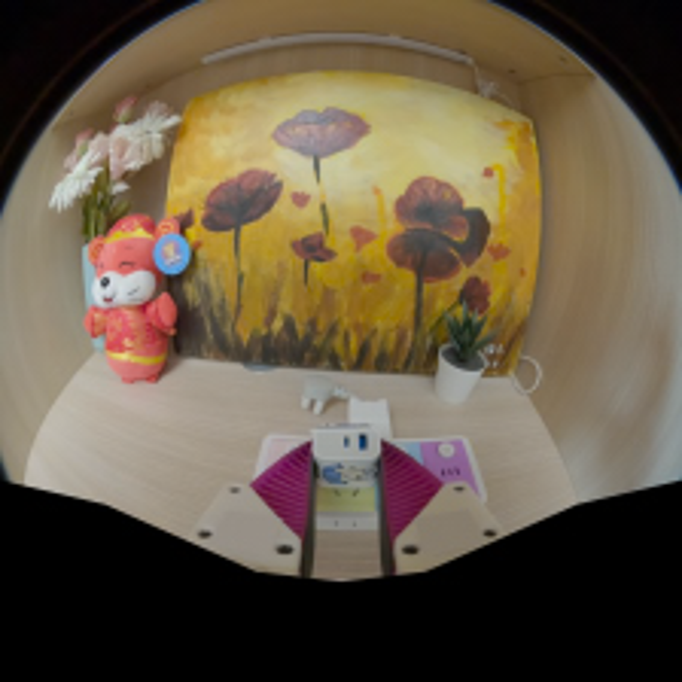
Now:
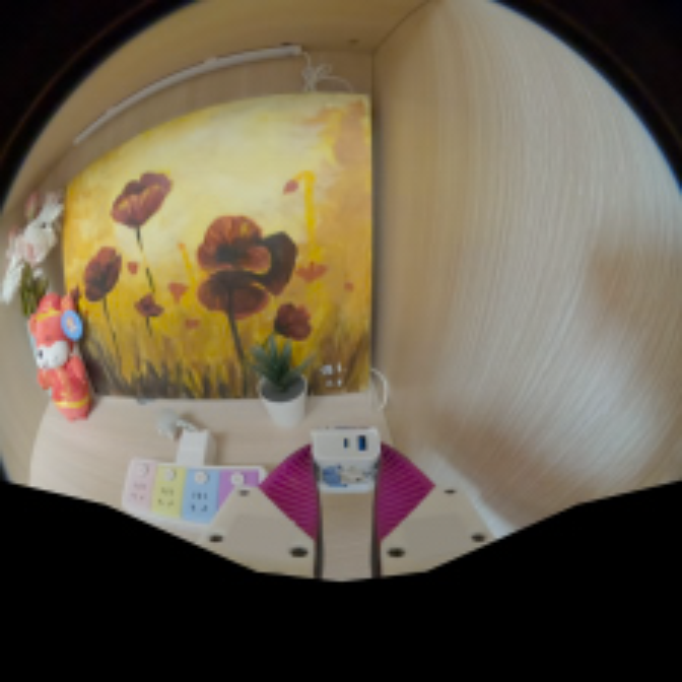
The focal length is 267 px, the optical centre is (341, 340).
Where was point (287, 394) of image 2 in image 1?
[470, 365]
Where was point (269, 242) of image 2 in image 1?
[468, 214]
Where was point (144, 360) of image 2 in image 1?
[282, 314]
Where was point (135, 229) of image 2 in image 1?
[312, 159]
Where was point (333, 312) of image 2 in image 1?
[508, 292]
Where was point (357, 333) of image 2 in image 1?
[520, 317]
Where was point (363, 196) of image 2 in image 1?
[536, 199]
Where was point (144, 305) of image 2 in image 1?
[307, 246]
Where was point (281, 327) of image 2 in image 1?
[465, 298]
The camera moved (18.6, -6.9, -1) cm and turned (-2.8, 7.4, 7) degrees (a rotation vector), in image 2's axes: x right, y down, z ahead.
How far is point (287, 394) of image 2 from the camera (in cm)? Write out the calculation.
Same point in image 1: (470, 365)
Lens distortion: too large to triangulate
Depth ≈ 33.2 cm
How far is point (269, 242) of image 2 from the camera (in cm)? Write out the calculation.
Same point in image 1: (468, 214)
Lens distortion: too large to triangulate
Depth ≈ 29.3 cm
